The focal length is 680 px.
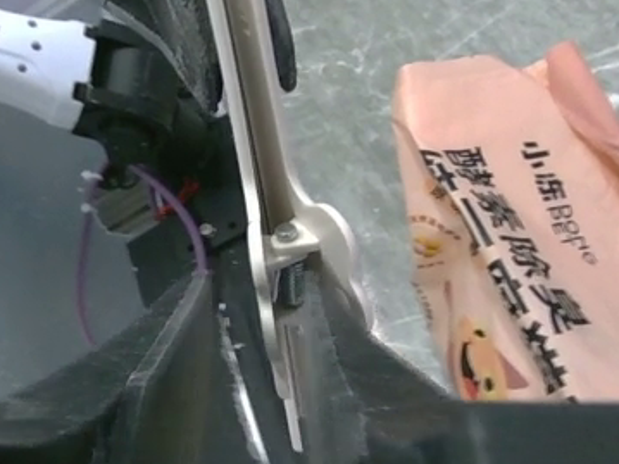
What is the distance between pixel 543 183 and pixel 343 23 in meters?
0.307

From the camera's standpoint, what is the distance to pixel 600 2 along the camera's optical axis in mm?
498

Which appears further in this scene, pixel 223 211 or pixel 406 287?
pixel 223 211

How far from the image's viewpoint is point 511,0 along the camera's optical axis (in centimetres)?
52.6

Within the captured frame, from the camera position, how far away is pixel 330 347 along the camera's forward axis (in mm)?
99

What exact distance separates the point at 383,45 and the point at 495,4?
0.093m

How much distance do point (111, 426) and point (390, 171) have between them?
463mm

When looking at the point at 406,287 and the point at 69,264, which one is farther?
the point at 69,264

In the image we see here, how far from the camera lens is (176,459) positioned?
0.346ft

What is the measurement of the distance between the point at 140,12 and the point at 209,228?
38.8 cm

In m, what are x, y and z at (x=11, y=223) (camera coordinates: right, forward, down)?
(-0.292, 0.649, -0.008)

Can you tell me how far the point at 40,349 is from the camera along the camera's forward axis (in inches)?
23.19

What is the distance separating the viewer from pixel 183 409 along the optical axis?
0.110 m

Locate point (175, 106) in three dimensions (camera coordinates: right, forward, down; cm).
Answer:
(-9.8, 48.7, -9.2)

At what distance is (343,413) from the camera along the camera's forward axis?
76mm

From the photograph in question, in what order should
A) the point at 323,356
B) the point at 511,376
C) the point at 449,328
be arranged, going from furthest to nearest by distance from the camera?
the point at 449,328
the point at 511,376
the point at 323,356

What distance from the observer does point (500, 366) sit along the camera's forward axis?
1.054ft

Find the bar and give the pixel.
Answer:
[259,225]
